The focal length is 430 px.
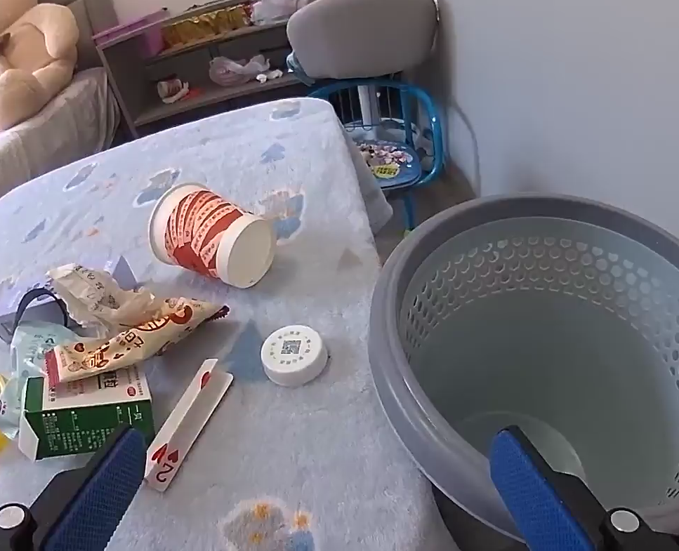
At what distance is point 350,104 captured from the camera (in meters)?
1.22

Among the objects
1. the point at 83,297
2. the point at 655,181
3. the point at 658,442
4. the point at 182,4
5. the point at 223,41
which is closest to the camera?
the point at 83,297

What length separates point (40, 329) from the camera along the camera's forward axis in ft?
0.87

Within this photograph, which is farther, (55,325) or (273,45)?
(273,45)

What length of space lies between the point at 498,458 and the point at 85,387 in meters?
0.22

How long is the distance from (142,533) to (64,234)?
405 mm

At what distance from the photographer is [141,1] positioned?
1.55m

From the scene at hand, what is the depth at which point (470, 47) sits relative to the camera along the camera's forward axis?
78.8 cm

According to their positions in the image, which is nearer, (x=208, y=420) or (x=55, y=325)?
(x=208, y=420)

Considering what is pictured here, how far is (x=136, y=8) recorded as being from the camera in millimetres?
1564

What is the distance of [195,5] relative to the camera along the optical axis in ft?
5.05

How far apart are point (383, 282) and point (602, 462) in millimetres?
316

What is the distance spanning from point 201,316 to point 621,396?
36.3 centimetres

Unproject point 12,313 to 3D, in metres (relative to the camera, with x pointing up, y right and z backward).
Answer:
(-0.028, -0.286, -0.299)

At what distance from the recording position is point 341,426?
21.9cm

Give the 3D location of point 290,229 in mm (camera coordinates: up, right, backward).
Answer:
(40, -42, -367)

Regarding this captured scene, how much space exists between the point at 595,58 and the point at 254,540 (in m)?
0.57

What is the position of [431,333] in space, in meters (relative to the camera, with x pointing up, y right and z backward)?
(-0.044, 0.071, -0.327)

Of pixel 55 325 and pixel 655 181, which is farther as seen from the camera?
pixel 655 181

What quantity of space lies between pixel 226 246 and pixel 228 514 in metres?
0.17

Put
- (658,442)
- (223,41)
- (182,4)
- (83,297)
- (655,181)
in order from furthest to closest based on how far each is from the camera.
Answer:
(182,4)
(223,41)
(655,181)
(658,442)
(83,297)

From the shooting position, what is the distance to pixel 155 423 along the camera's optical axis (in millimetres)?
235

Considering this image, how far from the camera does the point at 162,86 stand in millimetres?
1429
